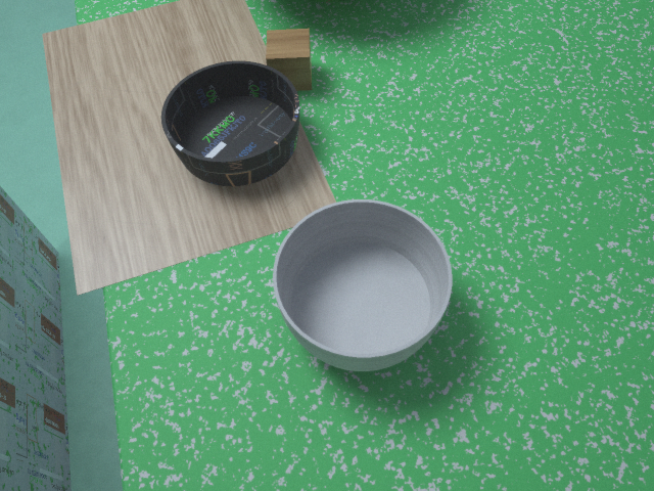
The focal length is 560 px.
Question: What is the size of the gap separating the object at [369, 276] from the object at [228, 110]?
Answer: 7.7 centimetres.

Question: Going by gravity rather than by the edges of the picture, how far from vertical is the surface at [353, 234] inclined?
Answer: 15°.

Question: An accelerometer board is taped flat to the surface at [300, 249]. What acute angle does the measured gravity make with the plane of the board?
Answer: 9°.

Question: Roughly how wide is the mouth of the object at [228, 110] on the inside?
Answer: 10.7 centimetres.

